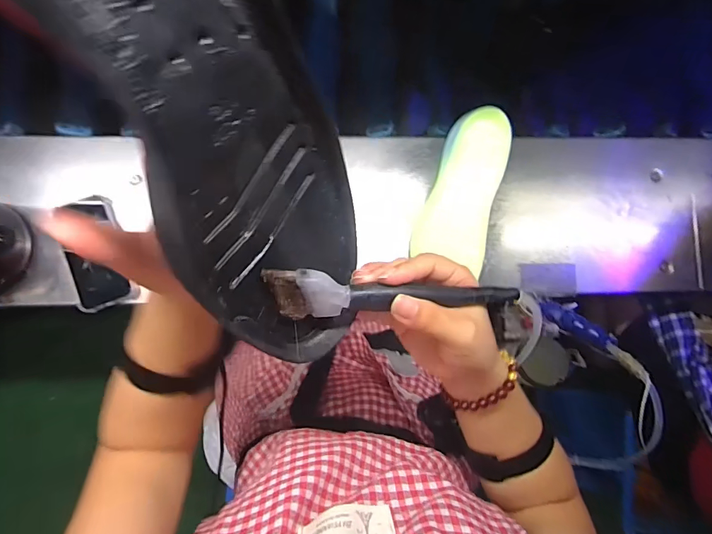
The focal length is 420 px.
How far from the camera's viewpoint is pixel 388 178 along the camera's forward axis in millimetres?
634

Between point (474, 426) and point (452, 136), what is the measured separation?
0.408 meters

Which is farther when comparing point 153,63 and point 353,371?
point 353,371

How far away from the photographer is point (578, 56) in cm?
74.7

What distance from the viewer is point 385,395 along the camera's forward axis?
1.597ft

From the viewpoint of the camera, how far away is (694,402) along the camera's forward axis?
0.691m

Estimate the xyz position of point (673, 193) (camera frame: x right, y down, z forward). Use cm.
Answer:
(49.3, -11.4, 65.3)

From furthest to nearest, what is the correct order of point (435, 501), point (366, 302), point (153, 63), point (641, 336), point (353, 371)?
point (641, 336), point (353, 371), point (435, 501), point (366, 302), point (153, 63)

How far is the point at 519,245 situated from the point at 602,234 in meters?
0.117

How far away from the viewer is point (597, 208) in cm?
63.6

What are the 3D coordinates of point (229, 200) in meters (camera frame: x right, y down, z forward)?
(-0.063, -0.033, 0.210)

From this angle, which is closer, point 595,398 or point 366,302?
point 366,302

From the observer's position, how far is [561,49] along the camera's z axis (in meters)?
0.751

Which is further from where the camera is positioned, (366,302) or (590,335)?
(590,335)

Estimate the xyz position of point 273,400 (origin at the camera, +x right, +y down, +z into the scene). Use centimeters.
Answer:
(-9.9, 16.0, 50.3)

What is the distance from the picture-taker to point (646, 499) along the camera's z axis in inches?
32.19

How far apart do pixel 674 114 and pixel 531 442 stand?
0.653 m

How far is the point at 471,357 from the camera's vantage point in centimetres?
27.6

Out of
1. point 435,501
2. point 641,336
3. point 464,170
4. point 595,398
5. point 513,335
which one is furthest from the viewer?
point 595,398

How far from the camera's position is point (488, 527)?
0.276 metres

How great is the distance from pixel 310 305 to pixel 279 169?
0.082 metres

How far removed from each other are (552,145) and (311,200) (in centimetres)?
54.0

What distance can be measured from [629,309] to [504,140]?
52.8cm
